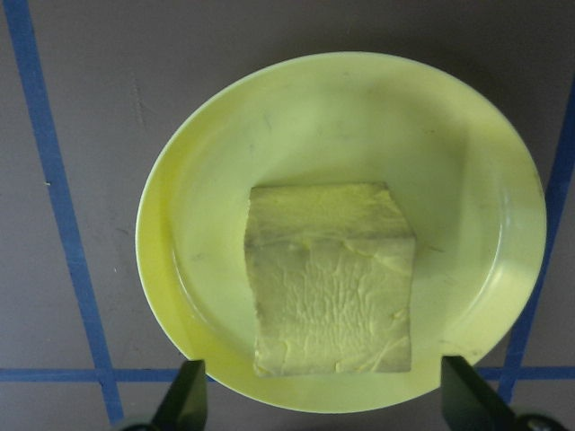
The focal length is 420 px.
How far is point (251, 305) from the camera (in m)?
0.22
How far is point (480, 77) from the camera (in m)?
0.18
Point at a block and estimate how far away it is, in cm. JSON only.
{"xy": [328, 279], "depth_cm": 14.7}
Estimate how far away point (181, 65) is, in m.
0.17
